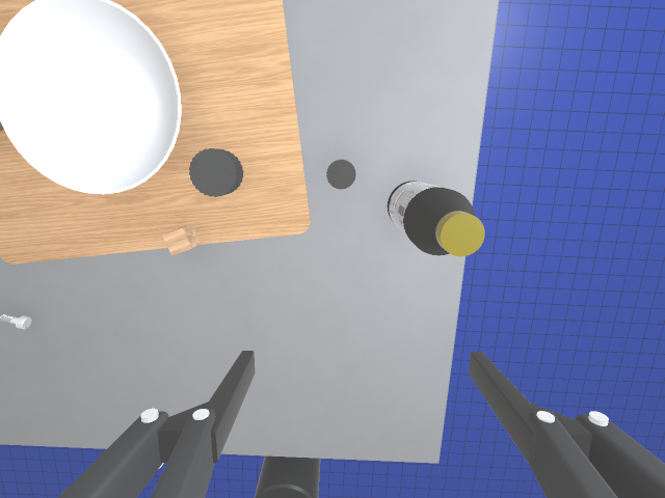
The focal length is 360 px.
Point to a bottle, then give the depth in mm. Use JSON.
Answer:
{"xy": [435, 219], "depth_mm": 267}

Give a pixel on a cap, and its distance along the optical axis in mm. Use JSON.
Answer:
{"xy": [341, 174], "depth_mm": 379}

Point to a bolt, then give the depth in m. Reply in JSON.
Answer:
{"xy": [17, 321], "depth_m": 0.441}

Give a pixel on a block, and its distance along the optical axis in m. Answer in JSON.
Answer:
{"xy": [181, 240], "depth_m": 0.402}

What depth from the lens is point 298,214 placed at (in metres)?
0.42

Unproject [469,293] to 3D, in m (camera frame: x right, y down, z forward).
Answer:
(0.432, 0.140, 1.147)

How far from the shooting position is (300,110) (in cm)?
39.4

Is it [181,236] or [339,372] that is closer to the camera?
[181,236]

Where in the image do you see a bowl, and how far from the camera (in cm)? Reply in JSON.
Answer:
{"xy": [87, 94], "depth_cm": 38.8}

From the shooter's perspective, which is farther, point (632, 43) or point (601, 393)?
point (601, 393)

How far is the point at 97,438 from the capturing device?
49.6 centimetres

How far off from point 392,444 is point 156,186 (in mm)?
447

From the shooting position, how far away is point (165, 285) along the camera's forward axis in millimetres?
443

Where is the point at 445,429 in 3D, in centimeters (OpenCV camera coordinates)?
(39.3, 62.9, 126.5)

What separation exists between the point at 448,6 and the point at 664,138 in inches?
41.79

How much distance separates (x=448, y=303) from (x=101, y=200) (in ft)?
1.40

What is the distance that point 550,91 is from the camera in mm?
1007

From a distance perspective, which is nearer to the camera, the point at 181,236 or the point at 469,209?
the point at 469,209

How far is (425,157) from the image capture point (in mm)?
404

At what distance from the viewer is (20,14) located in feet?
1.11

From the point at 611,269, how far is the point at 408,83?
1.10 m

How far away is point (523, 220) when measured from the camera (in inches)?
42.96
